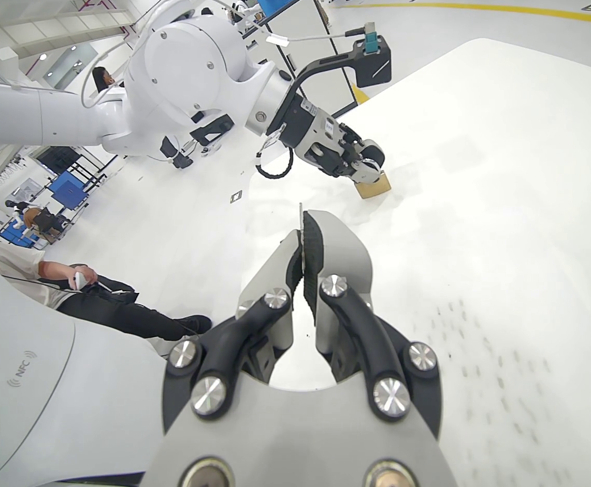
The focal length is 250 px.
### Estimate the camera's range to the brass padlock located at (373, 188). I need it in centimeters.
35 cm

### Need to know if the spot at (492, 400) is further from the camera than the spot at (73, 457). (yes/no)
no

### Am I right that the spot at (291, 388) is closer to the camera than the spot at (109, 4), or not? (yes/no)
yes

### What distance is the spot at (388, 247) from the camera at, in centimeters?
30 cm

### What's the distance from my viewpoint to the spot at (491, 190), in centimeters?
27 cm

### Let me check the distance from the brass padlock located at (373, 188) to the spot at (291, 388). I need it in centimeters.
27 cm

